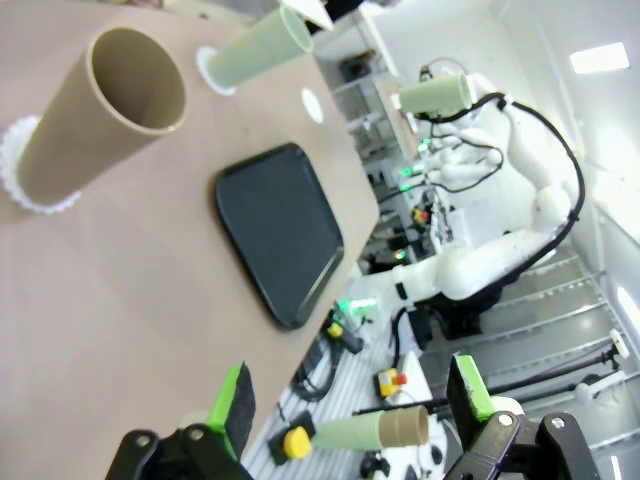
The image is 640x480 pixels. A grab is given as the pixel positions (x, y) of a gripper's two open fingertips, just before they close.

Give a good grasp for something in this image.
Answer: [[231, 156], [241, 179]]

